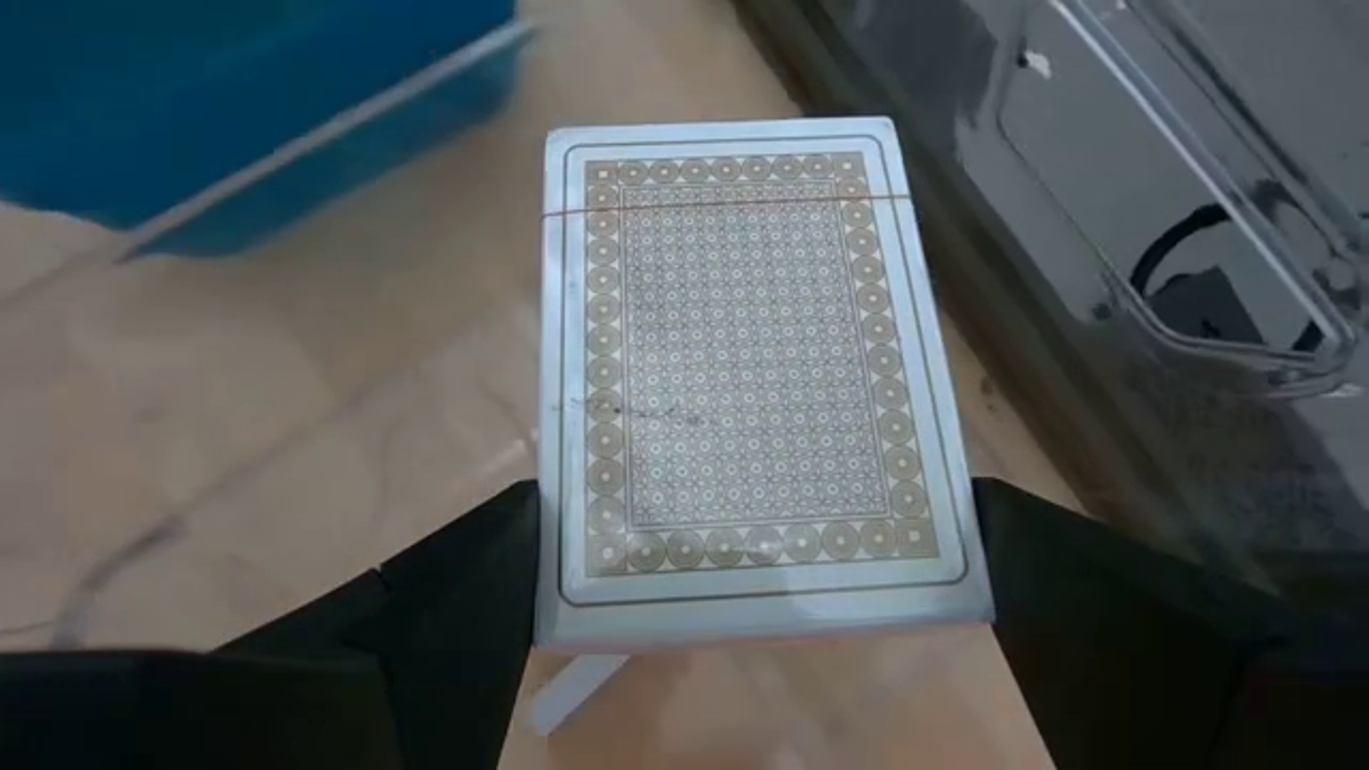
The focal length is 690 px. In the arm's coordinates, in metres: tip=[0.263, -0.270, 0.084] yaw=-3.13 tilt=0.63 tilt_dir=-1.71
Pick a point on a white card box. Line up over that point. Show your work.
White card box: pixel (736, 366)
Spot straight below the gripper: (754, 505)
Error right in the image: about -0.004 m
Error up in the image: about 0.021 m
Image right, in the arm's axes = (cos(yaw), sin(yaw)) = (cos(-3.13), sin(-3.13)) = (-1.000, -0.012)
Image up, in the arm's axes = (-sin(yaw), cos(yaw)) = (0.012, -1.000)
Move = error right * image right + error up * image up = -0.004 * (-1.000, -0.012) + 0.021 * (0.012, -1.000) = (0.004, -0.021) m
New position = tip + move = (0.263, -0.270) + (0.004, -0.021) = (0.267, -0.291) m
Length of the move = sqrt(0.004^2 + (-0.021)^2) = 0.021 m
Lined up before moving (within 0.02 m)? 0.021 >= 0.02, so no
